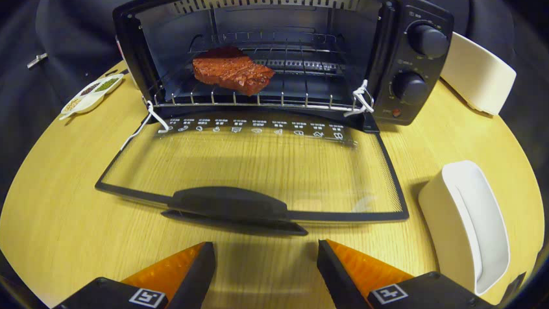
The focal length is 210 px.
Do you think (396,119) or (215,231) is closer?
(215,231)

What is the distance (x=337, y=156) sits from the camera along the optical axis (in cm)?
21.1

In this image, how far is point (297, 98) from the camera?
0.222m

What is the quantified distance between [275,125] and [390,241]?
7.18 inches

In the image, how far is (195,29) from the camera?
0.254 metres

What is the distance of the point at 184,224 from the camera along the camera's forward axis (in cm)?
17.0

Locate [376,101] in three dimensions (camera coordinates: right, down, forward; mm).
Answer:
(109, -65, 201)

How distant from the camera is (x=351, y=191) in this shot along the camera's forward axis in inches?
7.25

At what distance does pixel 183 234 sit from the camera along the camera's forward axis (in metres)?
0.164

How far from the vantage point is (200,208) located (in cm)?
14.8

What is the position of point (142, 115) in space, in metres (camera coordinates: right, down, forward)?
(-0.201, -0.071, 0.277)

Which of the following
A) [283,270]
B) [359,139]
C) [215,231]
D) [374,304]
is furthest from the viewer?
[359,139]

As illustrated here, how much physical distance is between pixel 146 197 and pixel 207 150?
9.0 centimetres

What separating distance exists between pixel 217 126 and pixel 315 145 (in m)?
0.116

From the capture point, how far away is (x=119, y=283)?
0.060 meters

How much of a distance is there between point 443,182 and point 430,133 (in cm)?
14.9

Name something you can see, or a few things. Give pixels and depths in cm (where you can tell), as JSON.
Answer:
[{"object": "white dish", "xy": [468, 224]}, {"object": "black toaster oven", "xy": [413, 49], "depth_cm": 14.0}]

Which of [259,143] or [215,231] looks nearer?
[215,231]
